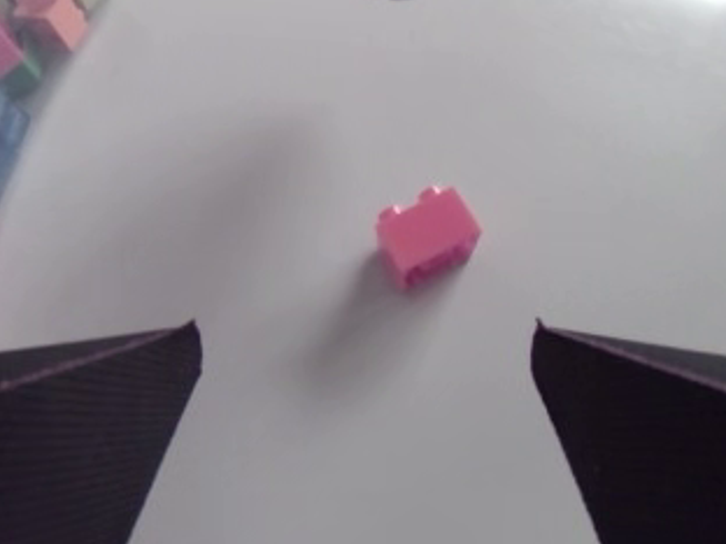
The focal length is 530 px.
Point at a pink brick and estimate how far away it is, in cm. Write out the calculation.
Location: (429, 231)
Edge pixels: (382, 256), (470, 214)
Apparent span = sqrt((470 - 382)^2 + (256 - 214)^2) = 98 px
Actual span: about 3.3 cm
Depth = focal length * actual span / apparent span = 530 * 3.3 / 98 = 17.8 cm
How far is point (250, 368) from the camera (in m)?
0.19
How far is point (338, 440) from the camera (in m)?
0.18
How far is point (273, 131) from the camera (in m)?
0.23
